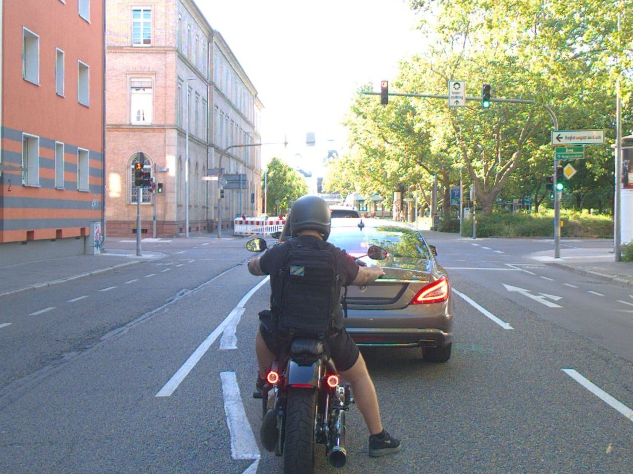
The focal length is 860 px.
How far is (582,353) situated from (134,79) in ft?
139

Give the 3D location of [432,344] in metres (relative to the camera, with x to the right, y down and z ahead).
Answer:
(1.10, 0.97, 8.14)

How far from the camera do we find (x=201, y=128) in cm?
5759

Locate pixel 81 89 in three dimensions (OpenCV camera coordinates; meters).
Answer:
(-8.05, -4.81, 29.65)

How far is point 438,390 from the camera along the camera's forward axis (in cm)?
751

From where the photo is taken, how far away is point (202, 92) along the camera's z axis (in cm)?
5790

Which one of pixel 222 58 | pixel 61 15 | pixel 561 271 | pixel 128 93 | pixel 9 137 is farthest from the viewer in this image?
pixel 222 58

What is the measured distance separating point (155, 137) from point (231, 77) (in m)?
24.3

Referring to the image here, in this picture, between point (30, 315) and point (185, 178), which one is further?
point (185, 178)

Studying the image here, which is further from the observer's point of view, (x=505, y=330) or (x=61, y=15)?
(x=61, y=15)

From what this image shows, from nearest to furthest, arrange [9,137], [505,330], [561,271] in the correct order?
[505,330] → [9,137] → [561,271]

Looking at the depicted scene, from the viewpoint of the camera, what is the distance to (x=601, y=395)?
728 cm

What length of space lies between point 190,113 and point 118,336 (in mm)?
43955

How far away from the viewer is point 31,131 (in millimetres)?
24025

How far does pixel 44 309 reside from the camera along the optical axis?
14116mm

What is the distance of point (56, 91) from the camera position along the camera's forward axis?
26.1m

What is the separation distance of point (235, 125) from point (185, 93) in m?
23.0

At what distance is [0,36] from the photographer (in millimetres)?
21905

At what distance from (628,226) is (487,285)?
15.6 meters

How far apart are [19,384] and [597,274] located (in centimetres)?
1762

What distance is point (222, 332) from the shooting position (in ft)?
36.5

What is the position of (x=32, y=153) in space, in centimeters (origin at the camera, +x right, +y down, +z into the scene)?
(-810, -228, 2475)

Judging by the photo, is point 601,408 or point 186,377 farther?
point 186,377
